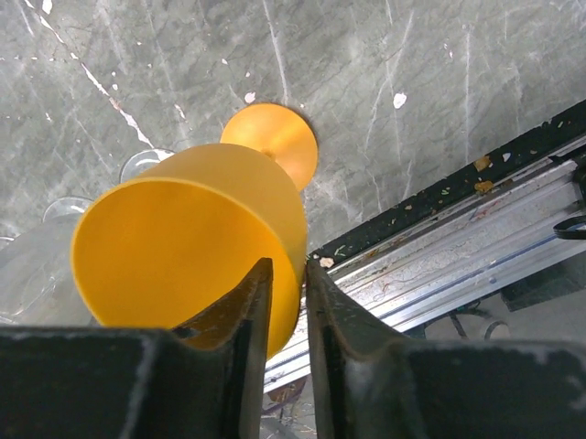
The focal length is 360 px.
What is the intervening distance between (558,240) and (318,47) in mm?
257

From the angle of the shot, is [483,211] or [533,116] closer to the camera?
[533,116]

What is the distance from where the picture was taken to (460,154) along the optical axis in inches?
10.70

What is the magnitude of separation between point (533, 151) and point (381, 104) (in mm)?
134

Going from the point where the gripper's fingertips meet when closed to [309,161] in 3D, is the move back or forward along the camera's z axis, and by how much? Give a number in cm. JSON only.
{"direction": "forward", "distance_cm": 12.1}

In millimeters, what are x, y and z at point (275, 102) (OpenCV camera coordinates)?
(-12, -85, 257)

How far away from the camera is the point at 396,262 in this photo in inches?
12.56

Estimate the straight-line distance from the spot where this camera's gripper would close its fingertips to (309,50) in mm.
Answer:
163

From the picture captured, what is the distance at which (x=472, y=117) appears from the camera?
0.850ft

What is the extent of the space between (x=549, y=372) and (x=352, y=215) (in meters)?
0.262

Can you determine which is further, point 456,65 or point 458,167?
point 458,167

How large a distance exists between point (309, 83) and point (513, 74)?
0.461 feet

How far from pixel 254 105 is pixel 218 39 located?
0.158 ft

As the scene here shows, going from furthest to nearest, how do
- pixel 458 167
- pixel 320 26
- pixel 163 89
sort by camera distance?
pixel 458 167, pixel 163 89, pixel 320 26

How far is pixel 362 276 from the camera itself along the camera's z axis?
12.83 inches

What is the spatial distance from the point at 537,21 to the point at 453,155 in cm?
9.7

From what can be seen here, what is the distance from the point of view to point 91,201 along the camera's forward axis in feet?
0.971

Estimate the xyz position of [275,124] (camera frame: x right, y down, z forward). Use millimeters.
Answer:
(-12, -70, 258)

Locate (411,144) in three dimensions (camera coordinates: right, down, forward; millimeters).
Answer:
(90, -58, 269)

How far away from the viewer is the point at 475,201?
0.979 ft

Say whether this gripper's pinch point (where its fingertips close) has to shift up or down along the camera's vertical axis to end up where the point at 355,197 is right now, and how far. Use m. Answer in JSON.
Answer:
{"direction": "up", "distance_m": 0.039}

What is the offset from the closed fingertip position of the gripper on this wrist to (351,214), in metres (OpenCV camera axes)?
(0.048, -0.025, 0.148)

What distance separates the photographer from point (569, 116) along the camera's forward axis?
269 millimetres

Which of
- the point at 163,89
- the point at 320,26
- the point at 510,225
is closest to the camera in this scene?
the point at 320,26

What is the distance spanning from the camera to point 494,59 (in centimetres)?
24.1

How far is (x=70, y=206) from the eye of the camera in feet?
0.978
